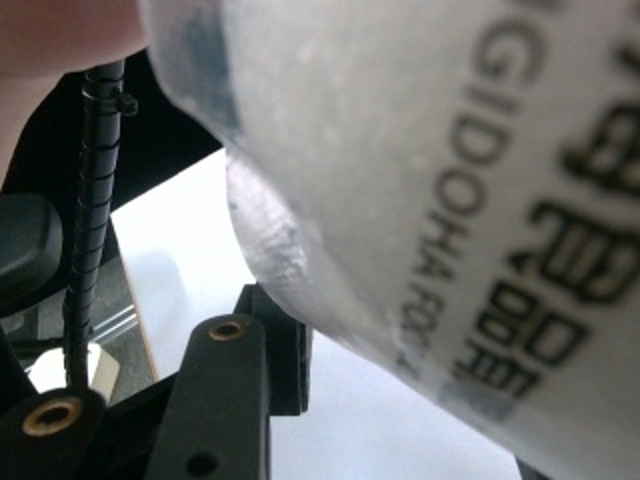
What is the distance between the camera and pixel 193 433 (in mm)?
72

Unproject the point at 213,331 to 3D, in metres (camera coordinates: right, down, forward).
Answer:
(-0.024, 0.020, 0.097)

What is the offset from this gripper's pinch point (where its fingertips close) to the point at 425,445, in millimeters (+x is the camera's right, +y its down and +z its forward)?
(34, 84, 78)

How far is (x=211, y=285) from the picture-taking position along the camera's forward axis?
0.965 feet

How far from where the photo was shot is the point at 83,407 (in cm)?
8.0

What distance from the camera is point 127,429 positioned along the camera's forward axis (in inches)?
3.41

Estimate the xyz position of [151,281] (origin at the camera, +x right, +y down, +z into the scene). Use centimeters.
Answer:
(-12.0, 2.9, 31.5)

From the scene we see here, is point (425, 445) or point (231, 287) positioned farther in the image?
point (231, 287)

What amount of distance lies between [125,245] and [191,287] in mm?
90

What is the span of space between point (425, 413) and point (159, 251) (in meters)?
0.23

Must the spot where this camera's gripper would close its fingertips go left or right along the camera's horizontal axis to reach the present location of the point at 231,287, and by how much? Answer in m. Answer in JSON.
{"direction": "left", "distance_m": 0.071}

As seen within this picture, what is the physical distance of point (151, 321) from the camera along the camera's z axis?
0.955 ft

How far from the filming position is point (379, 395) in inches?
8.33

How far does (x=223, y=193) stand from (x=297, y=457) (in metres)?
0.21

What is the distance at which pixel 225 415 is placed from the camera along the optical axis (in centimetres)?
7.6

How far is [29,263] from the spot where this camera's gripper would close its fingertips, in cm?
19.5

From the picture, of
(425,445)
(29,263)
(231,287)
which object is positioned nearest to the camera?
(425,445)

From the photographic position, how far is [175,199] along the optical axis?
366 millimetres

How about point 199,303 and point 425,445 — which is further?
point 199,303

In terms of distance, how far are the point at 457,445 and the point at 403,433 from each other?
0.02 m

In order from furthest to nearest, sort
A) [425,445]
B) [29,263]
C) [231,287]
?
[231,287]
[29,263]
[425,445]

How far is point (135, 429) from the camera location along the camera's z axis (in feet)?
0.29

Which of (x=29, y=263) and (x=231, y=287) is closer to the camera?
(x=29, y=263)

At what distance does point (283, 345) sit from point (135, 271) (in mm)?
254

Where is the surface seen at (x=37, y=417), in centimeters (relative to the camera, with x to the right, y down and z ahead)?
(-5.0, 3.1, 7.8)
